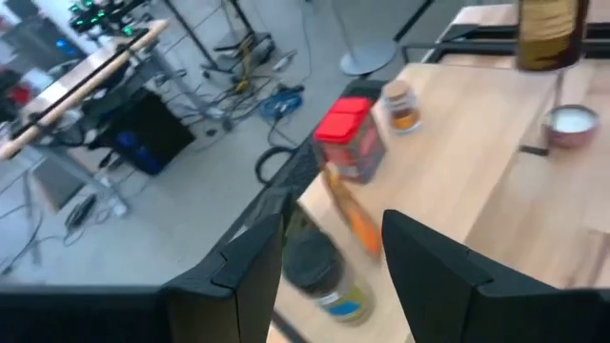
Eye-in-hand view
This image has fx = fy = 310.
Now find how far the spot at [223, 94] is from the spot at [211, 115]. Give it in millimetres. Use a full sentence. The straight-line distance between the spot at [211, 115] and the spot at [223, 94] is 284 millimetres.
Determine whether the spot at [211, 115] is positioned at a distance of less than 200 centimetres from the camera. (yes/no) no
